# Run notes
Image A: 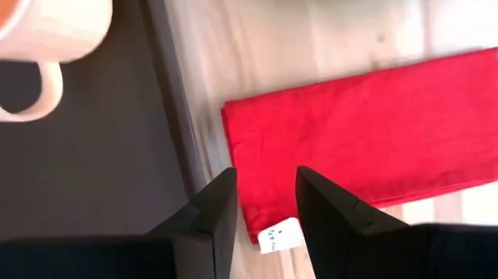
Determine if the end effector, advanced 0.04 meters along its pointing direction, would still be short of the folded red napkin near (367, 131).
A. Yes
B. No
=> A.
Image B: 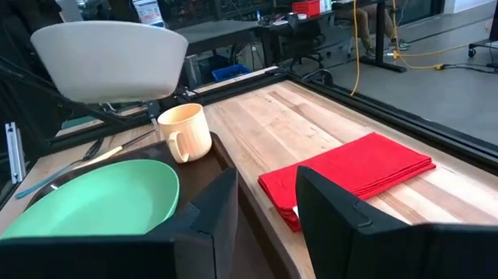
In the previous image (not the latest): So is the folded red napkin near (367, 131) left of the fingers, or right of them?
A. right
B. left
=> A.
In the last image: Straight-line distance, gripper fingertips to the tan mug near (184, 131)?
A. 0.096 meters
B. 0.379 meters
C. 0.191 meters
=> B.
